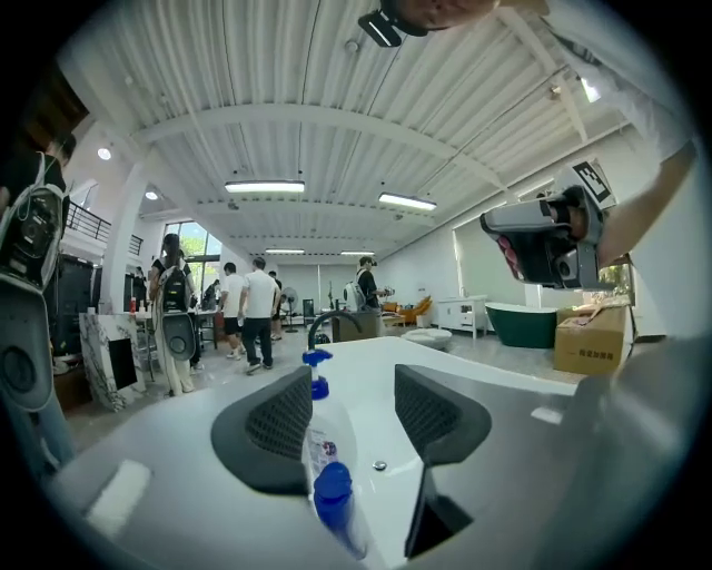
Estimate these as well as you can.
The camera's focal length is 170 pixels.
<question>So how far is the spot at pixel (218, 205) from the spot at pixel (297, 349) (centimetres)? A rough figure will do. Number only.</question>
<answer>330</answer>
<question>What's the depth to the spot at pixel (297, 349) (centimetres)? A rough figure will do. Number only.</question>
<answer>323</answer>
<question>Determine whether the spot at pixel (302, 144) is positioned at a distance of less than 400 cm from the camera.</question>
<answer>Yes</answer>
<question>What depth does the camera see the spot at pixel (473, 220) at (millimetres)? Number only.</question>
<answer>3273</answer>
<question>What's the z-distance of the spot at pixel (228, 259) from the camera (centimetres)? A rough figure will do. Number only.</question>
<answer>499</answer>
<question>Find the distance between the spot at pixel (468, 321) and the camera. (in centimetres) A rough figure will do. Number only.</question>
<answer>292</answer>
